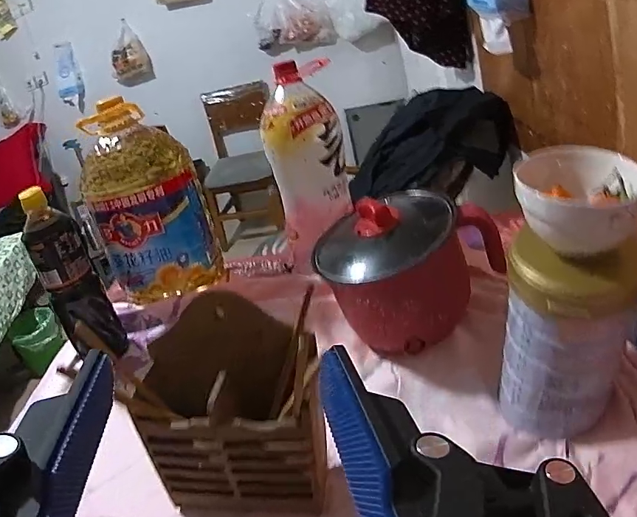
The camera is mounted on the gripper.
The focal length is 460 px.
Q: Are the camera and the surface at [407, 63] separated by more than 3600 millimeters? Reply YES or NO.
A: NO.
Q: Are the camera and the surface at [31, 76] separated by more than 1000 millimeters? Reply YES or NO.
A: YES.
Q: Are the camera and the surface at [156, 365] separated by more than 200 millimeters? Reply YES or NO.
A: YES.
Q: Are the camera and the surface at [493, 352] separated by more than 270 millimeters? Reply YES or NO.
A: YES.
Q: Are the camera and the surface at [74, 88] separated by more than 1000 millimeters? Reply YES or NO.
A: YES.
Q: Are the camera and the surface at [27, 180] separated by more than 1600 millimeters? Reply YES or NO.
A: YES.
